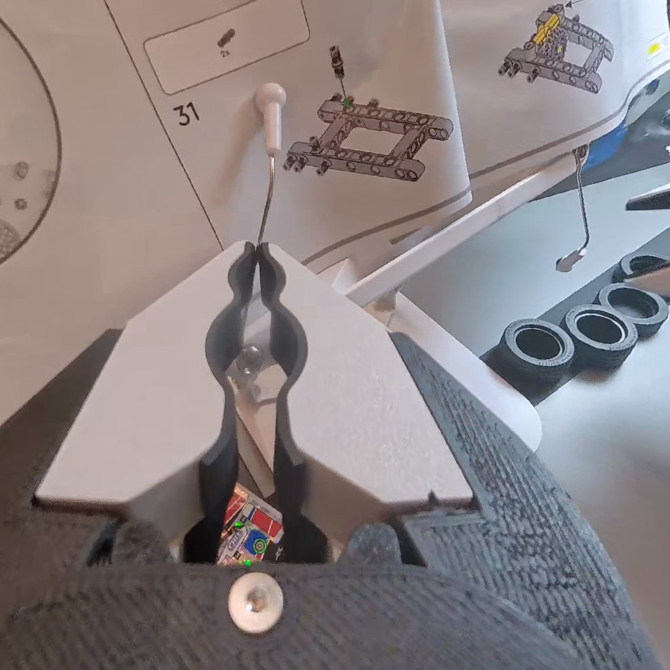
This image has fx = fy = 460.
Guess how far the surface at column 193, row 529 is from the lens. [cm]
28.0 cm

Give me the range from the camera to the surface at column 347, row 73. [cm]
15.5 cm

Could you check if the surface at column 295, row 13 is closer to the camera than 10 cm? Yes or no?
no

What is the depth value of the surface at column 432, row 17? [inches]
6.3 in

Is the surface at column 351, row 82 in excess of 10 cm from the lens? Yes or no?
yes

